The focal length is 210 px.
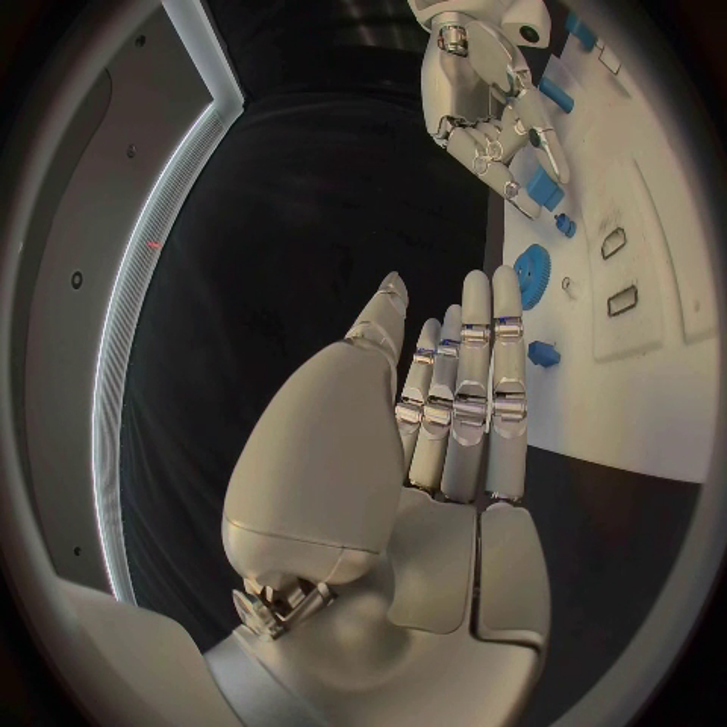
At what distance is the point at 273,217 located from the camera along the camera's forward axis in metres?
0.654

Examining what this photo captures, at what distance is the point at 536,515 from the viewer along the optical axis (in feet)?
0.374

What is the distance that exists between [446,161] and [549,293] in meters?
0.741

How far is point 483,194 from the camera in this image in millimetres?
603

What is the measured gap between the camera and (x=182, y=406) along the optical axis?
0.638 m

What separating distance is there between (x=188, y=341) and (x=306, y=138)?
0.850 metres

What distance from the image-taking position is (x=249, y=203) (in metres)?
0.674

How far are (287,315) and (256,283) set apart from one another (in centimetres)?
16.6

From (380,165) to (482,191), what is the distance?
38.9 cm

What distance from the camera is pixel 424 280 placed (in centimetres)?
60.2

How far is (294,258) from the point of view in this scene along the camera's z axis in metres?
0.636

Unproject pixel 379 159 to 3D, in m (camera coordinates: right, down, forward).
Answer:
(0.044, -0.614, 0.627)

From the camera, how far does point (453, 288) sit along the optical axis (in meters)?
0.597

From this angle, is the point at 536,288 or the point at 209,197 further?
the point at 209,197

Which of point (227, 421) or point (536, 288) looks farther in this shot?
point (227, 421)

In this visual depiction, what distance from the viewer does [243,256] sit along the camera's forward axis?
0.658 metres

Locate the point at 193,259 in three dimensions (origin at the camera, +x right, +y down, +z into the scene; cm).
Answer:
(-79.1, -38.3, 69.0)

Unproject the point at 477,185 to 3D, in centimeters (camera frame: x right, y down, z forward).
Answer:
(41.6, -54.3, 60.1)

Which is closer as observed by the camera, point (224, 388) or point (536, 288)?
point (536, 288)

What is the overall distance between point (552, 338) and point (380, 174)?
0.724 metres

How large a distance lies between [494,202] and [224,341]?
86.1 cm
